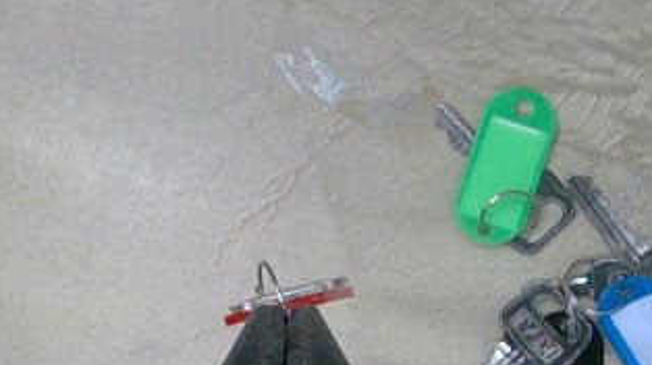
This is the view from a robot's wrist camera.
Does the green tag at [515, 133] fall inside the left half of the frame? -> No.
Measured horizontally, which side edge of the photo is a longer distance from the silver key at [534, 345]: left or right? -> Left.
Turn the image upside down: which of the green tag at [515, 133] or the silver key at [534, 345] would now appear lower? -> The green tag.
